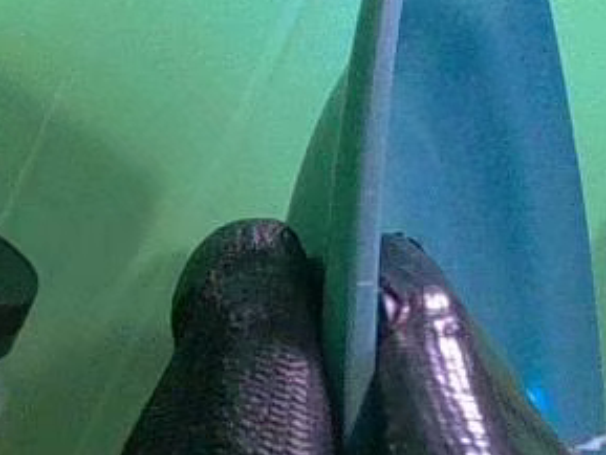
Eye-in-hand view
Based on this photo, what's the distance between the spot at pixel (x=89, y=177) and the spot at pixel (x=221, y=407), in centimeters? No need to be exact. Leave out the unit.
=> 34
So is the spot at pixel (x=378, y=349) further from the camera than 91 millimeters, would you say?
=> No.
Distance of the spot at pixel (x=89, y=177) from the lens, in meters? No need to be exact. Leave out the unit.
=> 0.39
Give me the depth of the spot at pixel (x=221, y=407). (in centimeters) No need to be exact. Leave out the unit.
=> 6
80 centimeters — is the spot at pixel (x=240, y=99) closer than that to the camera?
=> Yes.
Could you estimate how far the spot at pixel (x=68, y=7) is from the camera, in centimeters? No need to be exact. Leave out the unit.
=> 37
